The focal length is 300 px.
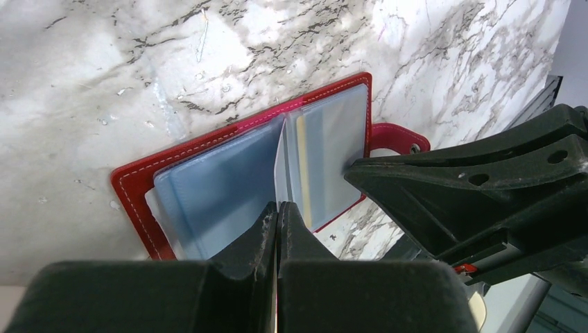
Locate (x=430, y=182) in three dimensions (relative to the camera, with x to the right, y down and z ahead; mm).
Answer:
(75, 7, 170)

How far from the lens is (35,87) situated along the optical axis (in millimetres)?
95

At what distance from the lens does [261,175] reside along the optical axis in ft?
0.532

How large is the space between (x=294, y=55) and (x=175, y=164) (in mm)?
81

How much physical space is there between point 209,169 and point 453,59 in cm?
24.5

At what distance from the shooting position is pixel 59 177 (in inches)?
4.26

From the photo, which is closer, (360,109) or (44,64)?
(44,64)

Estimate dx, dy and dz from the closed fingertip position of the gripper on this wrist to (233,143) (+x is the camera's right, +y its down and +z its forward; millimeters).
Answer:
(-23, -32, -5)

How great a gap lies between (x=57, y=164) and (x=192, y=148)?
49mm

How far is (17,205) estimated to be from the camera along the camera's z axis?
0.103m

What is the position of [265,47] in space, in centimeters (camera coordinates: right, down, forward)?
(-1.5, -5.9, 14.3)

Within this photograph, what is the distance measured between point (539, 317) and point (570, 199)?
2.509m

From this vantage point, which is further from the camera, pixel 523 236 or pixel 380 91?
pixel 380 91

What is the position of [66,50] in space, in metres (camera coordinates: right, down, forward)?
(-0.075, -0.039, 0.097)

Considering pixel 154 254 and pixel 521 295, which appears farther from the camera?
pixel 521 295

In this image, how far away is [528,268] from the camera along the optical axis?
152 mm

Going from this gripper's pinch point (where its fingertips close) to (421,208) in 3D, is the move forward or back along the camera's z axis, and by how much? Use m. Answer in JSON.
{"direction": "forward", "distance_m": 0.035}

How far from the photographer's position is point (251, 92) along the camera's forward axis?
0.147m

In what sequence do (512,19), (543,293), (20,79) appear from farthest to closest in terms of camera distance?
(543,293), (512,19), (20,79)

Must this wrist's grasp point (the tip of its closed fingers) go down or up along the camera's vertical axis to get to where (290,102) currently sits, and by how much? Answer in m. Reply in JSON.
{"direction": "up", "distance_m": 0.055}

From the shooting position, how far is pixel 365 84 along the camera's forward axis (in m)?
0.195

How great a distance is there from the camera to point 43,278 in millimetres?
32

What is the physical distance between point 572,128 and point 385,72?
110 millimetres

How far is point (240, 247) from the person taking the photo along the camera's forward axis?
0.087m

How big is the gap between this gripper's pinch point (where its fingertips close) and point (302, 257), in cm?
7.0

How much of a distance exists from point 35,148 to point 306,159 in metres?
0.124

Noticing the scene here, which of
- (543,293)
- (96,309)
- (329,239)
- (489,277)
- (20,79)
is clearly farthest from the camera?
(543,293)
